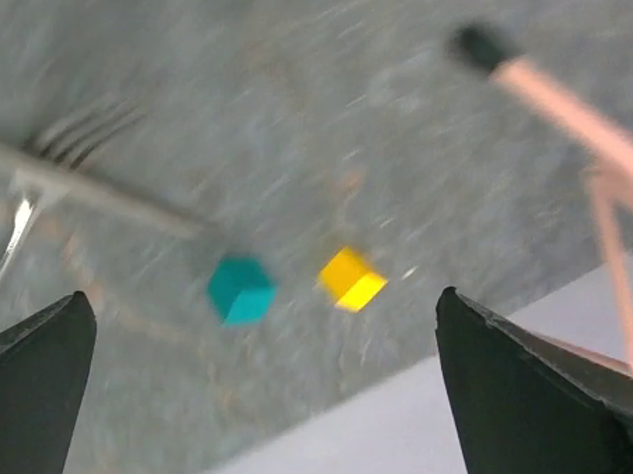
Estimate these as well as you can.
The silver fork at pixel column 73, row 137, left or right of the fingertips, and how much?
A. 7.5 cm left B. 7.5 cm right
A
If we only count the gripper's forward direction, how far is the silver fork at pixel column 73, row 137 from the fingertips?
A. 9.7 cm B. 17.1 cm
A
